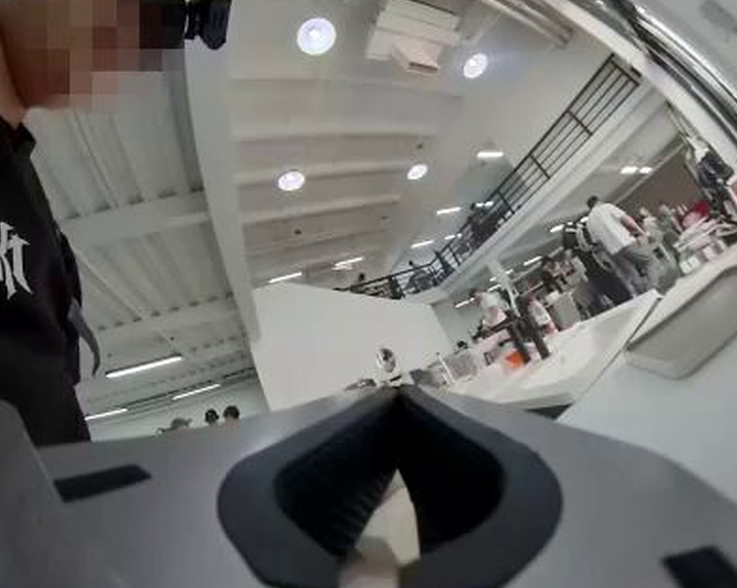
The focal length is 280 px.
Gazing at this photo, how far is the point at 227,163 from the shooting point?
1.560 meters

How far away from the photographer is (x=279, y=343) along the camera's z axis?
4346 millimetres

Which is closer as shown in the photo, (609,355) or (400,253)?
(609,355)

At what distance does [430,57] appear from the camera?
3.525 meters

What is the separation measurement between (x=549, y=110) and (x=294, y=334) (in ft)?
19.262

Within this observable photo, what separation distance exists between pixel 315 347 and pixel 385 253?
12.024 ft

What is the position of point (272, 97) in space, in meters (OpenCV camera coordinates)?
(-1.539, -2.923, 3.615)

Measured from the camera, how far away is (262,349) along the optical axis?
4.248 meters

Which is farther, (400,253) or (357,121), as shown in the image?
(400,253)

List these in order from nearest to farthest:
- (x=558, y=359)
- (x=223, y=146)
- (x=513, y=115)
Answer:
1. (x=558, y=359)
2. (x=223, y=146)
3. (x=513, y=115)

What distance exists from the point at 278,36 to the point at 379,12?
1.458m

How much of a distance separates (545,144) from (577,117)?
747mm

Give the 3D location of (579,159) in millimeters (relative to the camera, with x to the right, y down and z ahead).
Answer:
(3457, -2107, 3580)

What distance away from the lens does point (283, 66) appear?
326.4 centimetres

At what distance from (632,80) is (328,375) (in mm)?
6683

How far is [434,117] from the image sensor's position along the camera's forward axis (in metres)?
4.840

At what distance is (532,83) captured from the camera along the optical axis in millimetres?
3851

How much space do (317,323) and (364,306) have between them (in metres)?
0.870

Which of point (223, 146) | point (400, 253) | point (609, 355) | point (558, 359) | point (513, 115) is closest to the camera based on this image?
point (609, 355)

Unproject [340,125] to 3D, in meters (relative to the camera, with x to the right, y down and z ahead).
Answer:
(-0.548, -2.933, 4.449)

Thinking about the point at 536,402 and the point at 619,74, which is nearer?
the point at 536,402

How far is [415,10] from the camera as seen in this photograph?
9.117 feet

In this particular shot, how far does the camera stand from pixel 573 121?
3588 millimetres
